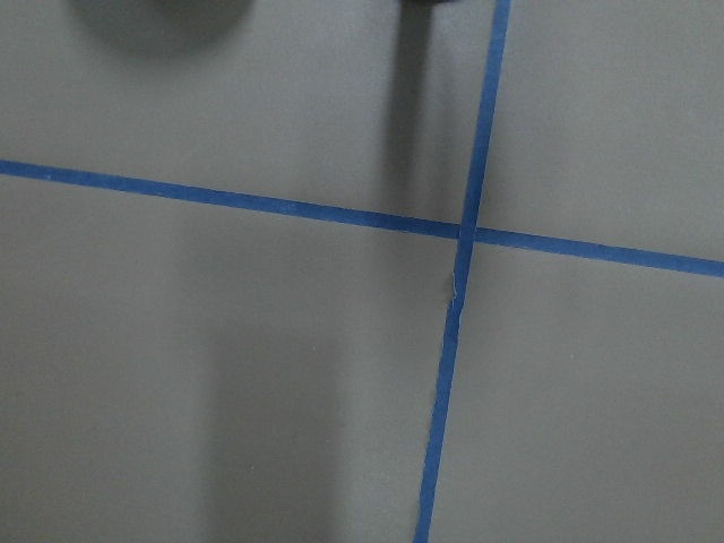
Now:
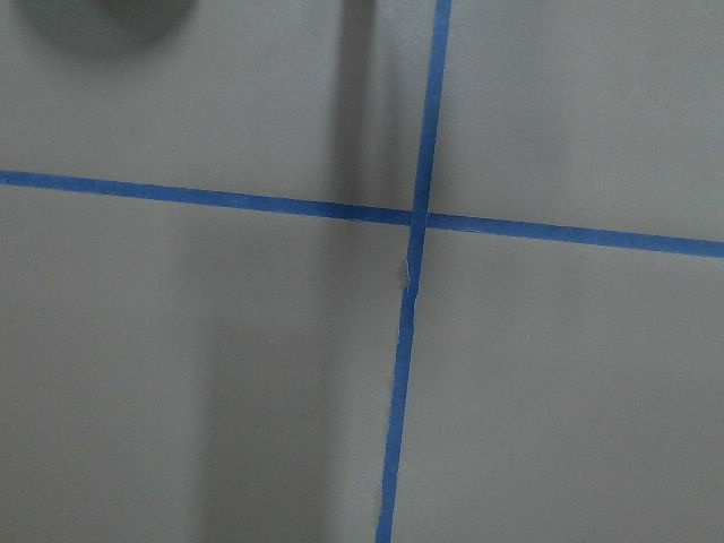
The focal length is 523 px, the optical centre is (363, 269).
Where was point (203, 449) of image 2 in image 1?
[240, 455]
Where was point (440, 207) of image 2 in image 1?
[489, 222]
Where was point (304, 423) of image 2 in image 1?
[344, 433]
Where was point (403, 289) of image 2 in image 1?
[448, 302]
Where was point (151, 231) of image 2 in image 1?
[196, 234]
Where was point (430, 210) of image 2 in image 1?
[479, 225]
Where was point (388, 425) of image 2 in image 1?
[428, 438]
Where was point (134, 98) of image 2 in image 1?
[184, 100]
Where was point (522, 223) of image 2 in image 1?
[570, 241]
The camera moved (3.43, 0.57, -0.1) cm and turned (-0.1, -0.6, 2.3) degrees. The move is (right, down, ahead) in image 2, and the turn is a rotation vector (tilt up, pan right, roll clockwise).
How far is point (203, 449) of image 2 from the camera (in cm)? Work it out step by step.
In image 1: (240, 455)
Lens distortion: small
Corrected for the turn = (240, 455) rotated by (0.1, 0.6, -2.3) degrees = (253, 458)
Parallax in x = 253 - 203 = 50 px
Pixels from centre = 253 - 363 = -110 px
Depth = (focal length * move right - pixels from centre * move ahead) / parallax = (523 * 3.43 - (-110) * (-0.1)) / 50 = (1793.89 - 11) / 50 = 1782.89 / 50 = 35.7 cm
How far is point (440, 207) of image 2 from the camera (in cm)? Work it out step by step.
In image 1: (489, 222)
Lens distortion: small
Corrected for the turn = (489, 222) rotated by (0.1, 0.6, -2.3) degrees = (493, 216)
Parallax in x = 493 - 440 = 53 px
Pixels from centre = 493 - 363 = 130 px
Depth = (focal length * move right - pixels from centre * move ahead) / parallax = (523 * 3.43 - 130 * (-0.1)) / 53 = (1793.89 - (-13)) / 53 = 1806.89 / 53 = 34.1 cm
